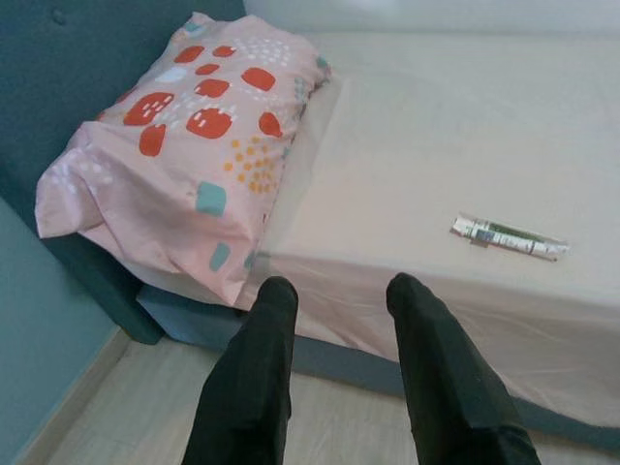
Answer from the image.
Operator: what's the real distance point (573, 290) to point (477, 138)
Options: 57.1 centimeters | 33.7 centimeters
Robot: 33.7 centimeters
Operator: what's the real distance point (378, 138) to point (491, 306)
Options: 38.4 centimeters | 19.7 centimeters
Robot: 38.4 centimeters
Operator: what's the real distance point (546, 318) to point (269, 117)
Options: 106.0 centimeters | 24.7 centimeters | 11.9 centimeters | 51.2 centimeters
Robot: 51.2 centimeters
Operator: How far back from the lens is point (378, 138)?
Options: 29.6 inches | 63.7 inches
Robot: 29.6 inches
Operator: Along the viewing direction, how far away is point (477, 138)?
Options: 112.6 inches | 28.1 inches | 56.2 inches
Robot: 28.1 inches
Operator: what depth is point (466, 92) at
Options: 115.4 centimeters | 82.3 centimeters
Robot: 82.3 centimeters
